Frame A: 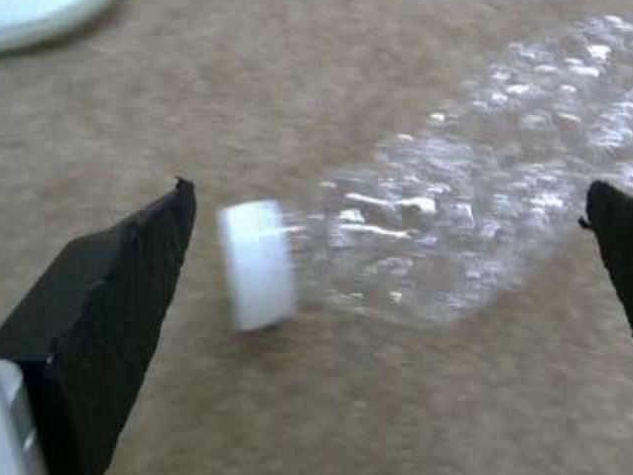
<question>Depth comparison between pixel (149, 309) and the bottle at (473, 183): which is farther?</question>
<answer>The bottle at (473, 183)</answer>
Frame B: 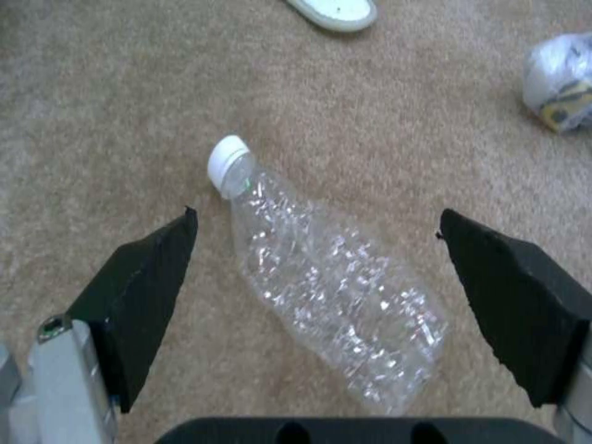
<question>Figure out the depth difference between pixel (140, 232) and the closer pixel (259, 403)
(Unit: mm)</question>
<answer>42mm</answer>
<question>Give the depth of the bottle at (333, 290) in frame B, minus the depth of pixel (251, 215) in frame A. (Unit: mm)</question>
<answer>38mm</answer>
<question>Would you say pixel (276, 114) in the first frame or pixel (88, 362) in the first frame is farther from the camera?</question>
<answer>Pixel (276, 114) in the first frame</answer>
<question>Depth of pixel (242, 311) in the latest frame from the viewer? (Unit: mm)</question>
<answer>212mm</answer>
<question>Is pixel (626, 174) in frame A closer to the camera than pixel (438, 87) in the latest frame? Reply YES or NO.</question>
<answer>YES</answer>
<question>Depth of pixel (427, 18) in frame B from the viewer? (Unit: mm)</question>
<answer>421mm</answer>
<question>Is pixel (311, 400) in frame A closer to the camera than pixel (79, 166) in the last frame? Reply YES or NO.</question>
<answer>YES</answer>
